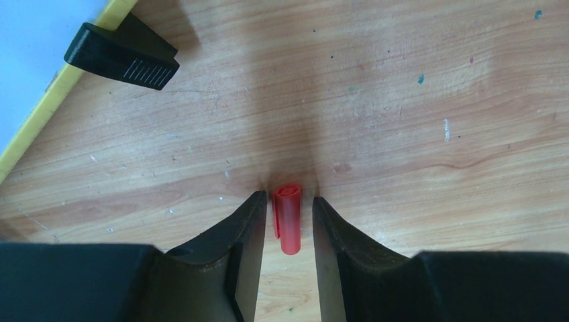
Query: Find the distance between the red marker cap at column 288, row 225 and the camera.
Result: The camera is 14.9cm from the red marker cap at column 288, row 225.
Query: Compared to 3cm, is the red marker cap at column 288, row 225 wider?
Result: Nope.
